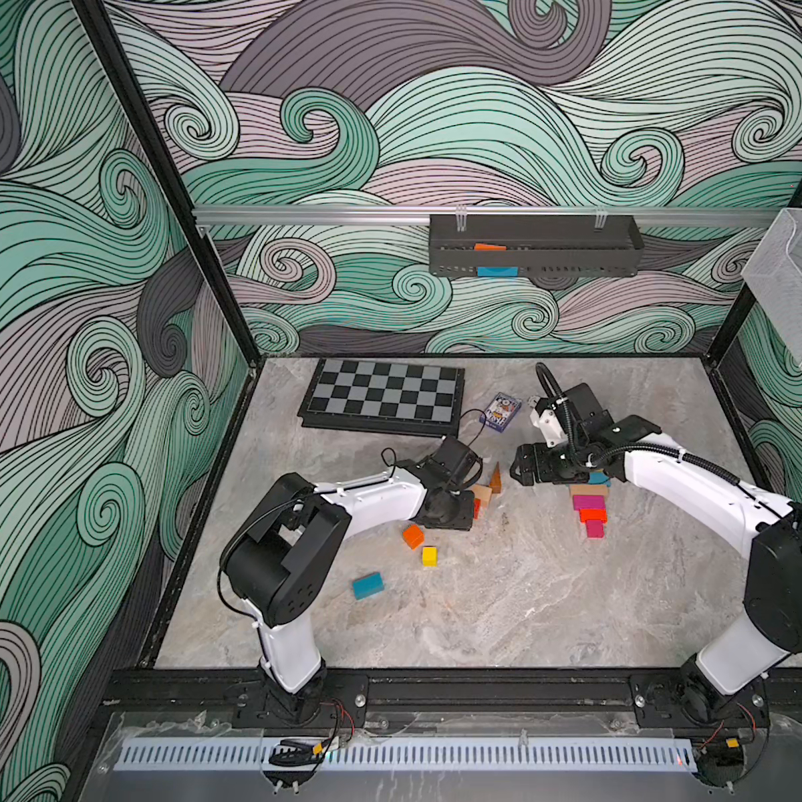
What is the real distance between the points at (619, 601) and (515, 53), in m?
0.93
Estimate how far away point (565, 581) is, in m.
0.88
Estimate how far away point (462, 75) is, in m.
0.80
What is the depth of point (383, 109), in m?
0.84
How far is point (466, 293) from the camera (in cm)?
113.4
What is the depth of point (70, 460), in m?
0.70
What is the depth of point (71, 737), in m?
0.70
